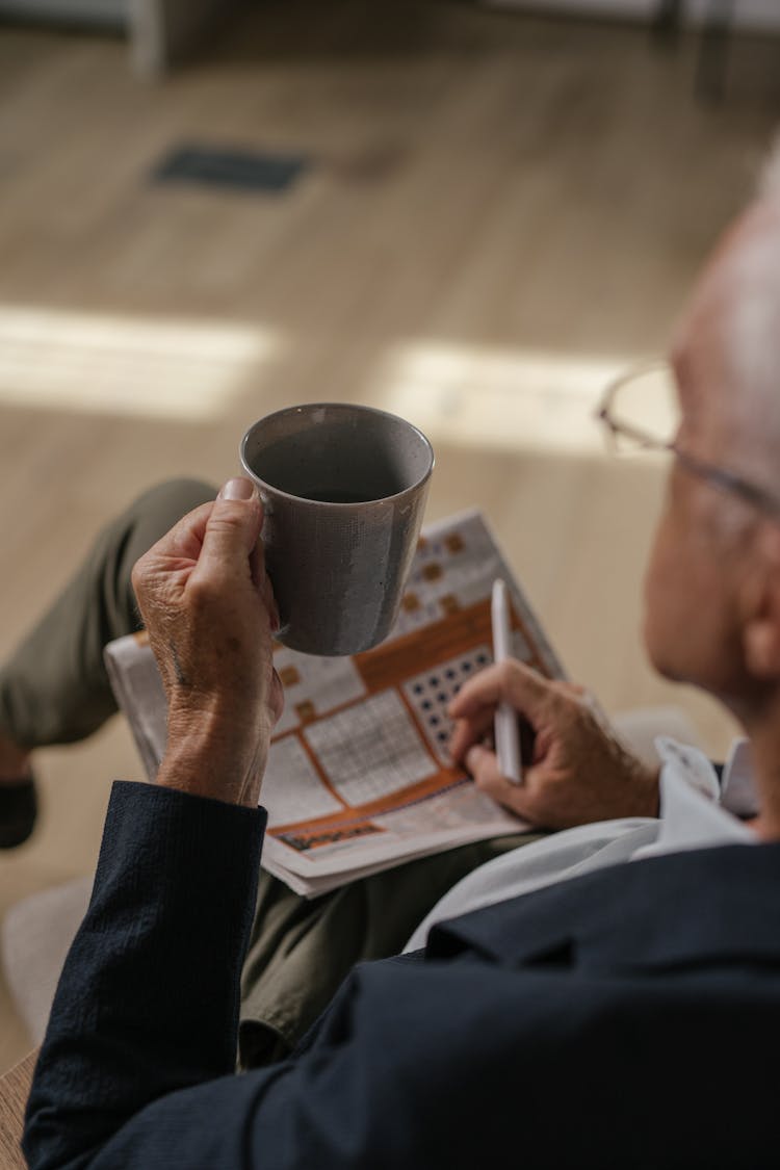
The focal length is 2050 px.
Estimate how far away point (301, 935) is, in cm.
119.5
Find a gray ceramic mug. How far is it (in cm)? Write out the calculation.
Position in the image: (337, 520)
Opposite edges: (337, 403), (339, 653)
Size in the image = √((339 - 337)² + (653 - 403)²) = 250 px
Physical size ≈ 13.0 cm
Distance from the camera = focal length · physical size / size in the image = 2050 · 13.0 / 250 = 106.6 cm
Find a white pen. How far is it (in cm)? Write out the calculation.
Position in the image: (504, 707)
Opposite edges: (497, 578), (514, 782)
Size in the image = √((514 - 497)² + (782 - 578)²) = 205 px
Physical size ≈ 12.7 cm
Distance from the camera = focal length · physical size / size in the image = 2050 · 12.7 / 205 = 127.0 cm
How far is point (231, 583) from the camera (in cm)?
102.2
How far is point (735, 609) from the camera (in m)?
0.920
